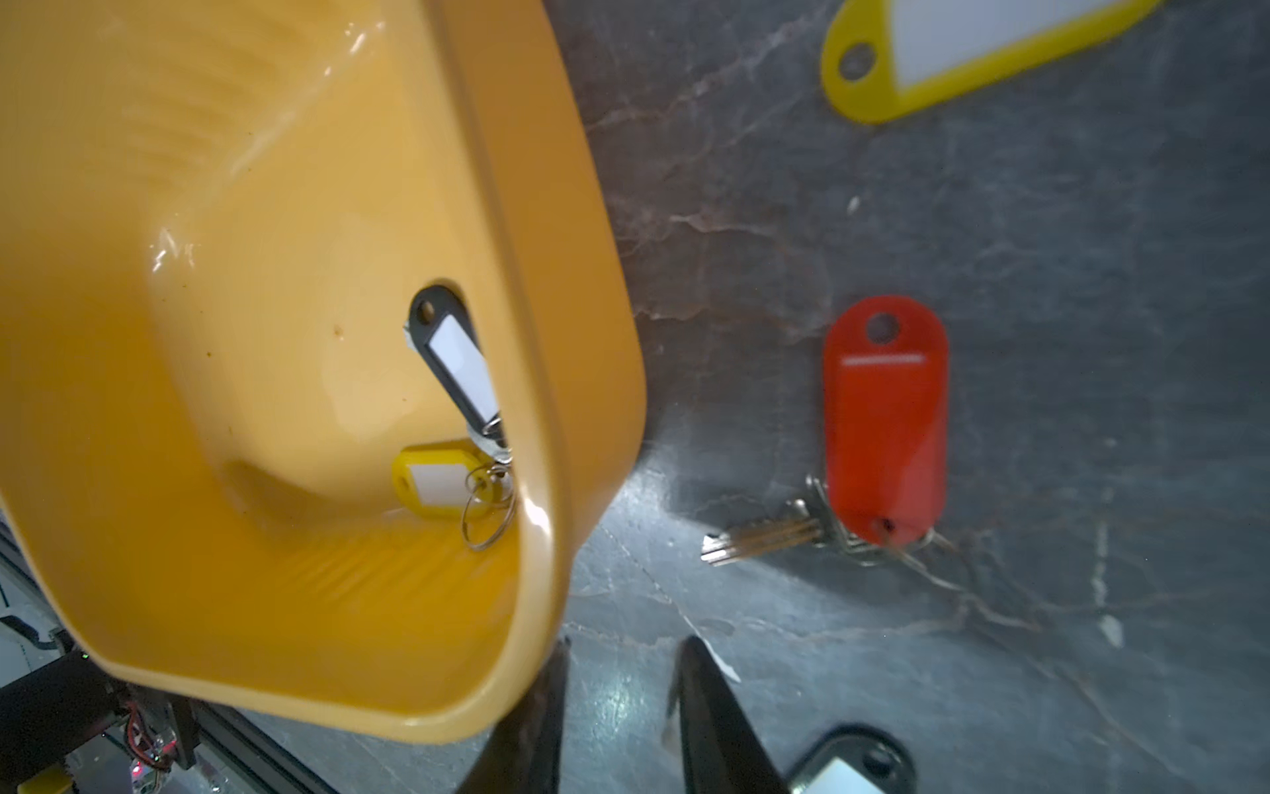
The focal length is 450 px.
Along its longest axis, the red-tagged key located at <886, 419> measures 50 mm.
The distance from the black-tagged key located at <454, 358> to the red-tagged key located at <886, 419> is 108 mm.
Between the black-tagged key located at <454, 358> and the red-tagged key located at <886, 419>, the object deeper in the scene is the black-tagged key.
